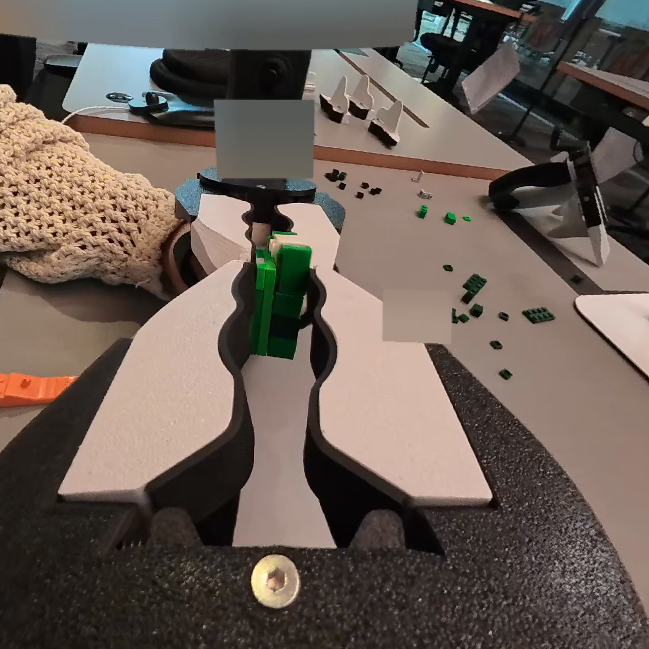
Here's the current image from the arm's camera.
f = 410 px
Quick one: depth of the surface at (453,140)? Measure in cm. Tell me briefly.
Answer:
The distance from the camera to the surface at (453,140) is 75.0cm.
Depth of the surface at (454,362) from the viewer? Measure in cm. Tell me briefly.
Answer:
Looking through the camera, the surface at (454,362) is about 9.3cm away.
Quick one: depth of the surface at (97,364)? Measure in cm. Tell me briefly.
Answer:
The surface at (97,364) has a depth from the camera of 8.2cm.
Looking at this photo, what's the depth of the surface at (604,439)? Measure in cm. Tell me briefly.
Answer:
The surface at (604,439) sits 34.3cm from the camera.
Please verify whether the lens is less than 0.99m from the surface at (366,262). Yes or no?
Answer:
yes
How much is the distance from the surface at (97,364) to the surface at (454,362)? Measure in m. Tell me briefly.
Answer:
The real-world distance between the surface at (97,364) and the surface at (454,362) is approximately 0.077m.
